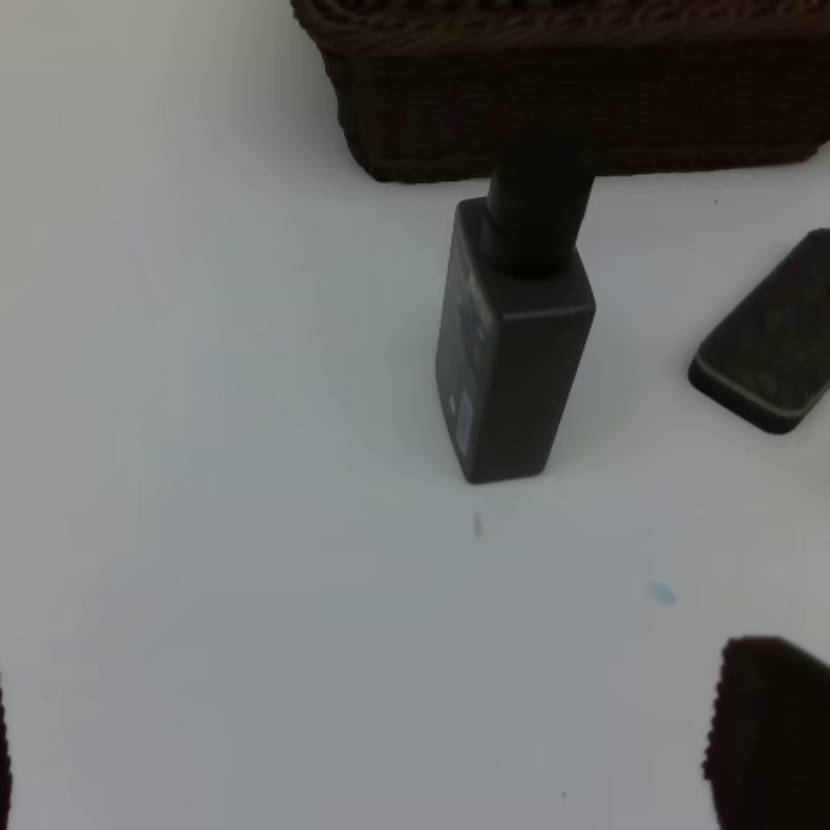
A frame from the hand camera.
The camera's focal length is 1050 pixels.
Prompt: The dark brown basket located at (668,85) is on the left or the right of the end effector?
Response: right

Prompt: Given the gripper's current pointing direction, how far ahead of the fingertips is the dark brown basket located at (668,85)? Give it in inches. Just the number.
Response: 15.1

Prompt: In the wrist cam, what up/down offset separates the end effector's pointing axis from the dark brown basket located at (668,85)? Give it in inches.
Response: up: 1.2

